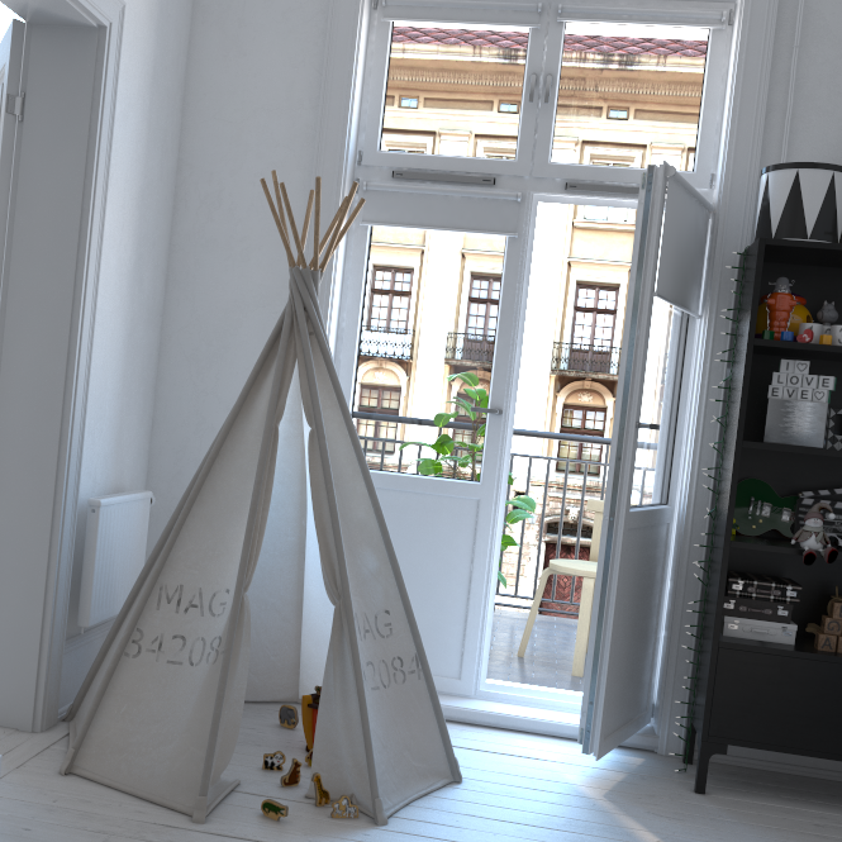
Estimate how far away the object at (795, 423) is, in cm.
342.4
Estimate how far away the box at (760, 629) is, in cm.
352.8
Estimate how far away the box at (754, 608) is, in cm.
352.9
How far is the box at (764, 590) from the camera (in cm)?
352.5
